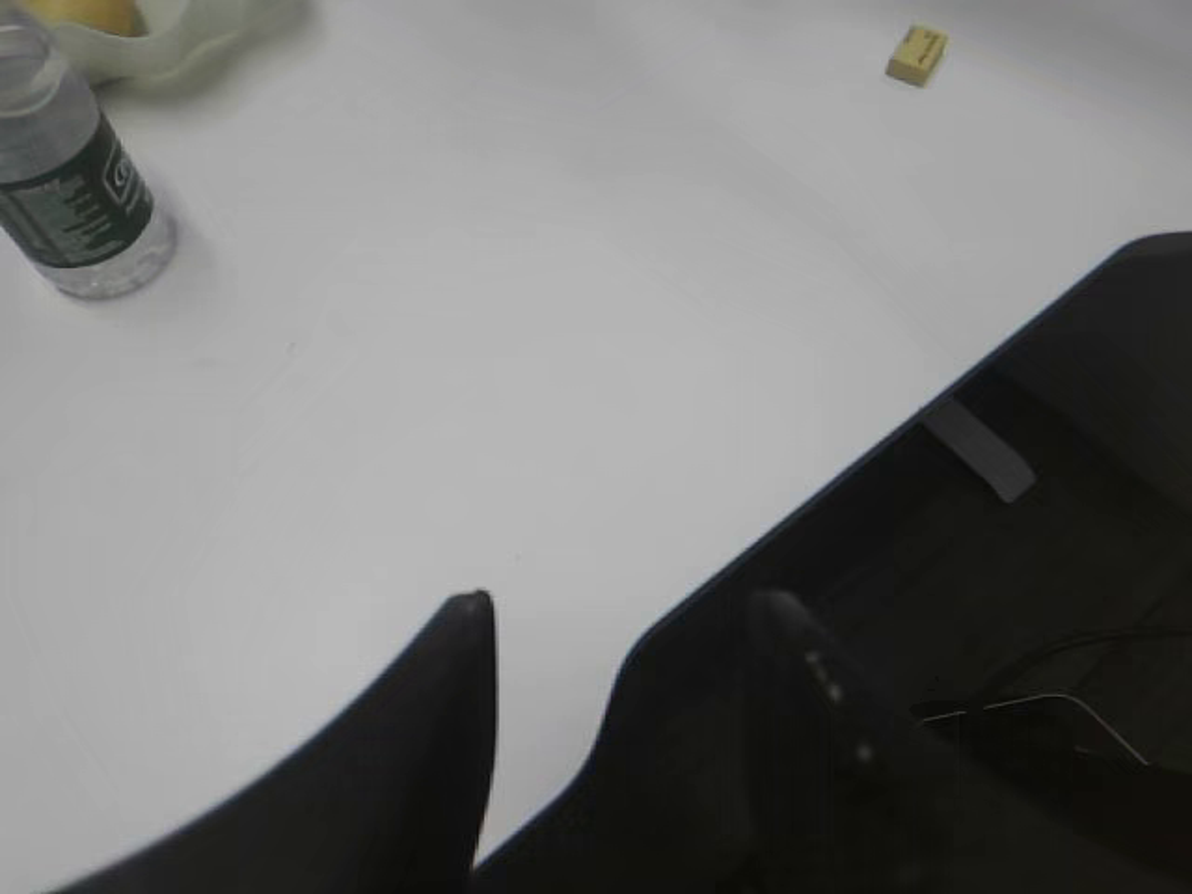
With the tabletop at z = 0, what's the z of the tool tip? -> 211 millimeters
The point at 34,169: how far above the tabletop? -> 79 millimeters
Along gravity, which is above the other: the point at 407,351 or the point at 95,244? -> The point at 95,244
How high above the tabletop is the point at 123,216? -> 40 millimeters
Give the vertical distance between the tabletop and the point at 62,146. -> 82 millimeters
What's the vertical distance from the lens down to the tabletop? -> 331 millimeters
